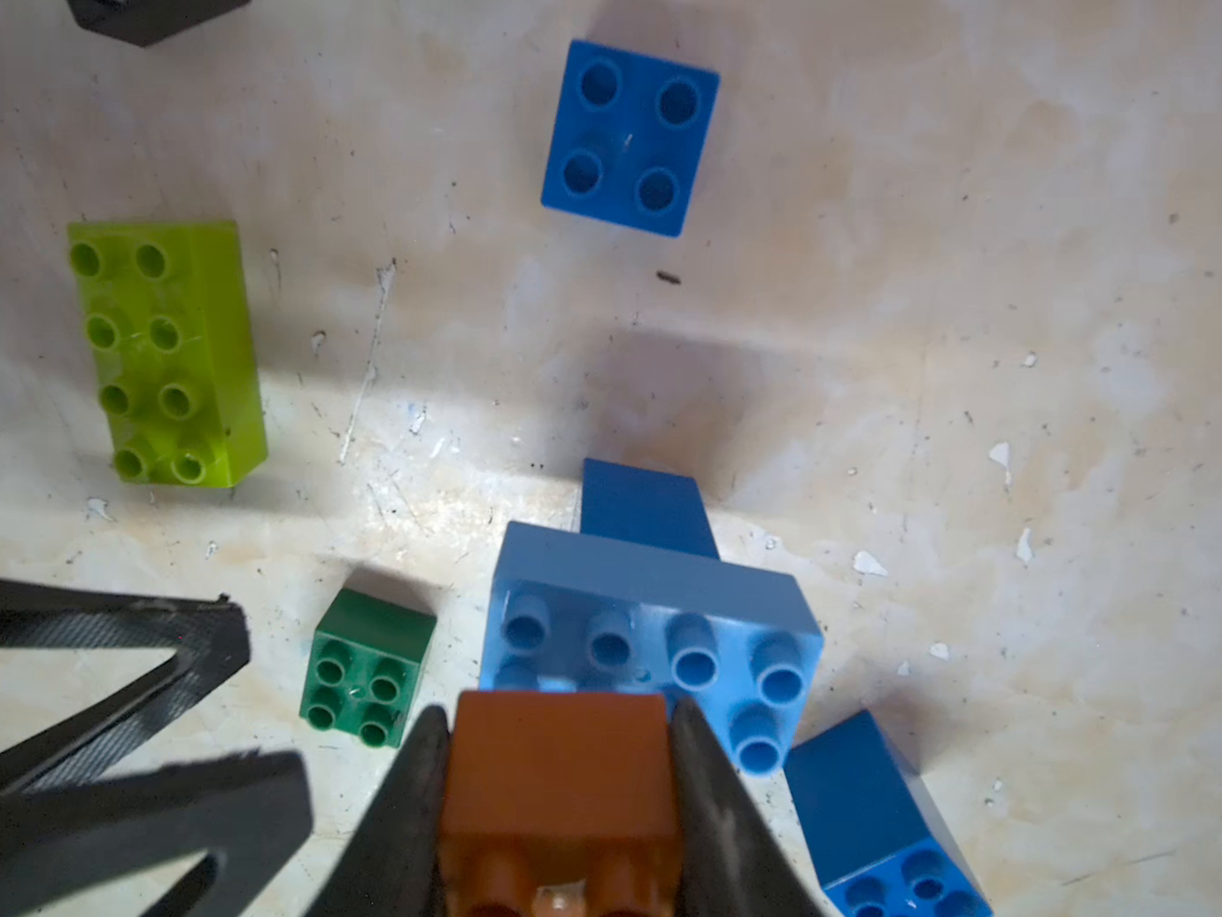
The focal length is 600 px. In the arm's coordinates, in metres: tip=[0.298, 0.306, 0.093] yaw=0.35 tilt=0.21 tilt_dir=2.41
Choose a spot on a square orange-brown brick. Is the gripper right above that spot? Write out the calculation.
Square orange-brown brick: at (563, 796)
Spot straight below the gripper: (556, 737)
Error right in the image ≈ 0.002 m
Error up in the image ≈ 0.007 m (measured in the arm's xy plane; from this camera angle, the point appears below the landing spot)
Image right, in the arm's axes = (cos(yaw), sin(yaw)) = (cos(0.35), sin(0.35)) = (0.939, 0.343)
Image up, in the arm's axes = (-sin(yaw), cos(yaw)) = (-0.343, 0.939)
Move = error right * image right + error up * image up = 0.002 * (0.939, 0.343) + 0.007 * (-0.343, 0.939) = (-0.001, 0.007) m
Target = tip + move = (0.298, 0.306) + (-0.001, 0.007) = (0.297, 0.313) m
Length of the move = sqrt((-0.001)^2 + 0.007^2) = 0.007 m
Lined up (within 0.02 m)? 0.007 < 0.02, so yes
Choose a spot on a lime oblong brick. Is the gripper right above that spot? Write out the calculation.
Lime oblong brick: at (161, 290)
Spot straight below the gripper: (556, 737)
Error right in the image ≈ -0.102 m
Error up in the image ≈ 0.059 m
Image right, in the arm's axes = (cos(yaw), sin(yaw)) = (cos(0.35), sin(0.35)) = (0.939, 0.343)
Image up, in the arm's axes = (-sin(yaw), cos(yaw)) = (-0.343, 0.939)
Move = error right * image right + error up * image up = -0.102 * (0.939, 0.343) + 0.059 * (-0.343, 0.939) = (-0.116, 0.020) m
Target = tip + move = (0.298, 0.306) + (-0.116, 0.020) = (0.182, 0.326) m
Length of the move = sqrt((-0.116)^2 + 0.020^2) = 0.118 m
Lined up (within 0.02 m)? 0.118 >= 0.02, so no
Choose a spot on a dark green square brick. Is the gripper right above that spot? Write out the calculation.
Dark green square brick: at (374, 636)
Spot straight below the gripper: (556, 737)
Error right in the image ≈ -0.060 m
Error up in the image ≈ -0.035 m (measured in the arm's xy plane; from this camera angle, the point appears above the landing spot)
Image right, in the arm's axes = (cos(yaw), sin(yaw)) = (cos(0.35), sin(0.35)) = (0.939, 0.343)
Image up, in the arm's axes = (-sin(yaw), cos(yaw)) = (-0.343, 0.939)
Move = error right * image right + error up * image up = -0.060 * (0.939, 0.343) + (-0.035) * (-0.343, 0.939) = (-0.044, -0.053) m
Target = tip + move = (0.298, 0.306) + (-0.044, -0.053) = (0.254, 0.253) m
Length of the move = sqrt((-0.044)^2 + (-0.053)^2) = 0.069 m
Lined up (within 0.02 m)? 0.069 >= 0.02, so no
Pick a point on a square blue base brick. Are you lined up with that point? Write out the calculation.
Square blue base brick: at (634, 116)
Spot straight below the gripper: (556, 737)
Error right in the image ≈ 0.009 m
Error up in the image ≈ 0.095 m
Image right, in the arm's axes = (cos(yaw), sin(yaw)) = (cos(0.35), sin(0.35)) = (0.939, 0.343)
Image up, in the arm's axes = (-sin(yaw), cos(yaw)) = (-0.343, 0.939)
Move = error right * image right + error up * image up = 0.009 * (0.939, 0.343) + 0.095 * (-0.343, 0.939) = (-0.024, 0.092) m
Target = tip + move = (0.298, 0.306) + (-0.024, 0.092) = (0.274, 0.398) m
Length of the move = sqrt((-0.024)^2 + 0.092^2) = 0.095 m
Lined up (within 0.02 m)? 0.095 >= 0.02, so no
